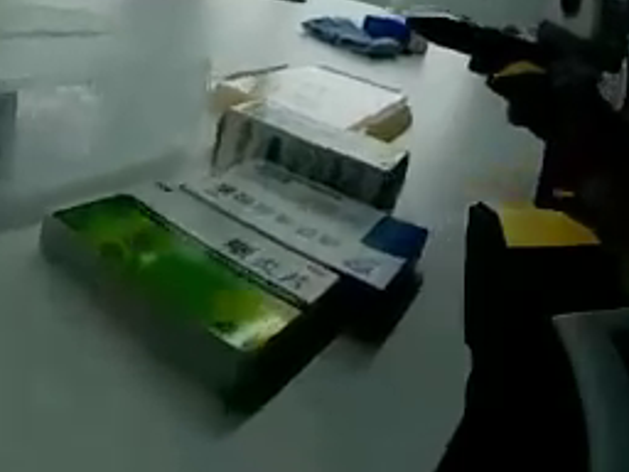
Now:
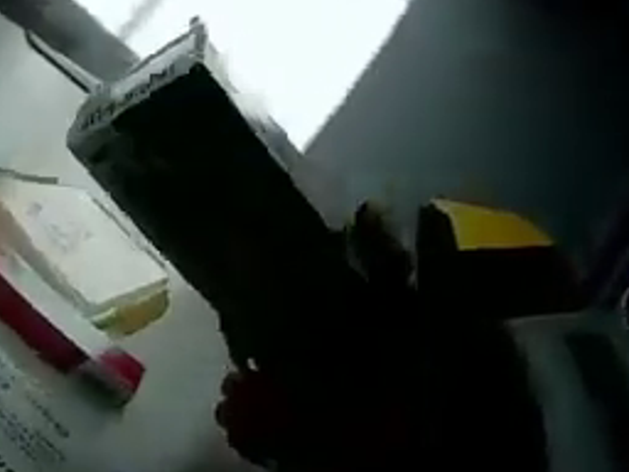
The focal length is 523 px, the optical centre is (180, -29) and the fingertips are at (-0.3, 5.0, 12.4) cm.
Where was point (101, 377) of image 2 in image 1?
[376, 165]
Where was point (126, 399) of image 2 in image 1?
[401, 173]
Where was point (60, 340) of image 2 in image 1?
[331, 154]
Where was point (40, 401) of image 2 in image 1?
[316, 186]
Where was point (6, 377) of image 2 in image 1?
[285, 177]
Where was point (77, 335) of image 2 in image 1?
[345, 148]
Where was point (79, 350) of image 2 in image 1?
[349, 156]
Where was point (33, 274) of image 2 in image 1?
[294, 123]
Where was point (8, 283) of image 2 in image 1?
[281, 129]
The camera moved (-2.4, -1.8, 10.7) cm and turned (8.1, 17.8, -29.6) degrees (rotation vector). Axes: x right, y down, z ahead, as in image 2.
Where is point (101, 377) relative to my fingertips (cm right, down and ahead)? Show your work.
Match in image 1: (376, 165)
Lens distortion: too large to triangulate
Estimated depth: about 23.4 cm
Right of the camera: about -4.6 cm
Down from the camera: about 23.6 cm
Offset = (right, down, depth) - fingertips = (-4.6, 23.6, 23.4) - (-0.3, 5.0, 12.4) = (-4.3, 18.6, 11.0) cm
Between the fingers? no
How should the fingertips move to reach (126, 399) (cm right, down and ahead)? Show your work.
Match in image 1: (401, 173)
Lens distortion: too large to triangulate
Estimated depth: about 23.2 cm
Right of the camera: about -3.2 cm
Down from the camera: about 25.4 cm
Offset = (right, down, depth) - fingertips = (-3.2, 25.4, 23.2) - (-0.3, 5.0, 12.4) = (-2.9, 20.4, 10.8) cm
Between the fingers? no
